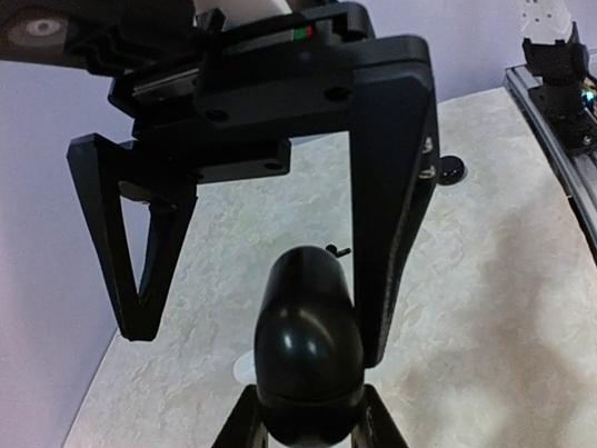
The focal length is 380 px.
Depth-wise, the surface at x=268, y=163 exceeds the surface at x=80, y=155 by 3.0 centimetres.
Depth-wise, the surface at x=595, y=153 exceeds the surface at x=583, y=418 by 17.2 centimetres.
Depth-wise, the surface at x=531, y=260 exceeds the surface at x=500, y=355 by 4.9 centimetres.
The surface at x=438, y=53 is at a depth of 63.8 centimetres.
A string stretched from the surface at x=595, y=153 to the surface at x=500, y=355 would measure 31.1 centimetres.
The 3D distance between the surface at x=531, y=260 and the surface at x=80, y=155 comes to 39.9 centimetres.
